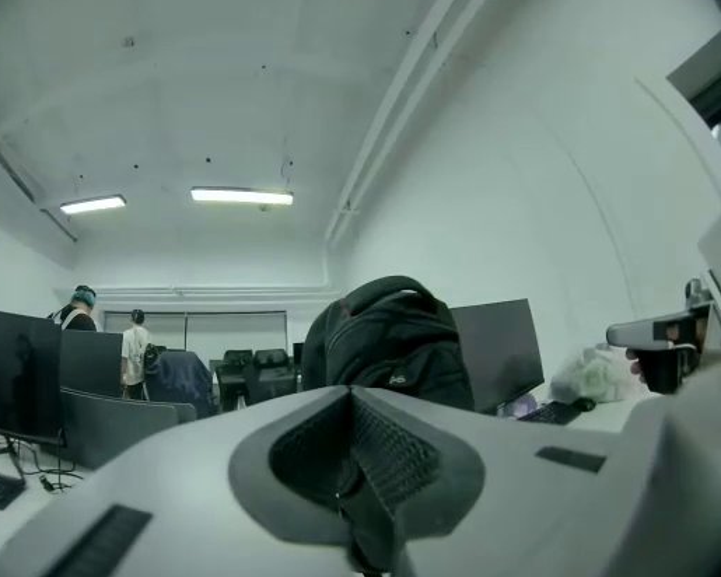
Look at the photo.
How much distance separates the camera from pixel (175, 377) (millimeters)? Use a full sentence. From where the picture was taken, pixel (175, 377) is about 1230 millimeters away.
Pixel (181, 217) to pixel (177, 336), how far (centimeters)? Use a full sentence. Between pixel (181, 217) and pixel (177, 336), the distance is 198.1 centimeters.
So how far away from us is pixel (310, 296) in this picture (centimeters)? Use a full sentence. Pixel (310, 296) has a depth from the camera of 331.2 centimeters.
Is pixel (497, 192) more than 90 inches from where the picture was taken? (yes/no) no
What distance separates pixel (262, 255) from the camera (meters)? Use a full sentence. Looking through the camera, pixel (262, 255) is about 3.154 meters away.
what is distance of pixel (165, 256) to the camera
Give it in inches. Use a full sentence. The depth of pixel (165, 256) is 101.4 inches.
